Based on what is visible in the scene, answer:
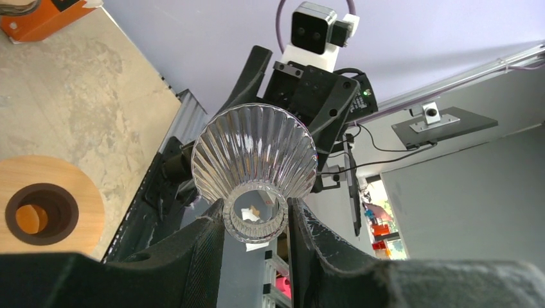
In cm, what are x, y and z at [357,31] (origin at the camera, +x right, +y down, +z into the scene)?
(20.4, -31.6, 69.0)

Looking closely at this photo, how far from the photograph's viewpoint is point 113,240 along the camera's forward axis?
468 millimetres

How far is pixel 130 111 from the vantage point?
595mm

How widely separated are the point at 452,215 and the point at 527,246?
0.596 meters

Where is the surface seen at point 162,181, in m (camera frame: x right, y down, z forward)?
(-0.251, 0.056, 0.608)

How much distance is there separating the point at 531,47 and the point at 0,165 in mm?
1048

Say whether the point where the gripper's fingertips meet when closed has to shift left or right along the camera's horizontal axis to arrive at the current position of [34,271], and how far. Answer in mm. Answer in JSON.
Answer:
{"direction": "left", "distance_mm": 21}

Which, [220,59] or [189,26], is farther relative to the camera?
[220,59]

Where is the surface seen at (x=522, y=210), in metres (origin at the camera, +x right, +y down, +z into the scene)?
(2.296, 0.506, 2.548)

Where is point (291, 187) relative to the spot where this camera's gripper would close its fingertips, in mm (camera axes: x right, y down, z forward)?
(17, -5, 30)

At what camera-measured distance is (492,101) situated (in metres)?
2.706

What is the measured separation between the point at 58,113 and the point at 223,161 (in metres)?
0.430

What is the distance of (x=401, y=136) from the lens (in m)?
0.817

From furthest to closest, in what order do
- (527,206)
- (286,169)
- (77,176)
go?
1. (527,206)
2. (77,176)
3. (286,169)

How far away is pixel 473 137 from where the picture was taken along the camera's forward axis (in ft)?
9.918

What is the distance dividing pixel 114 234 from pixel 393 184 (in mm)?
3274

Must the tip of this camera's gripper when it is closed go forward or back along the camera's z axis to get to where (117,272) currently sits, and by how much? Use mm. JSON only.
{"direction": "back", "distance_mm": 116}

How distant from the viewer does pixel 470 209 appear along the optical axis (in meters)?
2.758

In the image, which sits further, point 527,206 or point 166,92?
point 527,206

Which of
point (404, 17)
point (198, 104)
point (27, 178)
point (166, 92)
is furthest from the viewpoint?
point (198, 104)

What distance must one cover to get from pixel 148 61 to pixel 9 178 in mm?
545

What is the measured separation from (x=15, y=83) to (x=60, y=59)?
0.101m

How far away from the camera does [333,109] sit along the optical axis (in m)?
0.264

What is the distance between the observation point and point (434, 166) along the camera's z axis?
10.445 ft

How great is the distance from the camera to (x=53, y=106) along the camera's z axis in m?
0.446

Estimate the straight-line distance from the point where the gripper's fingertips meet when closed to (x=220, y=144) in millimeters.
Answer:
55

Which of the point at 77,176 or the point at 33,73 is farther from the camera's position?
the point at 33,73
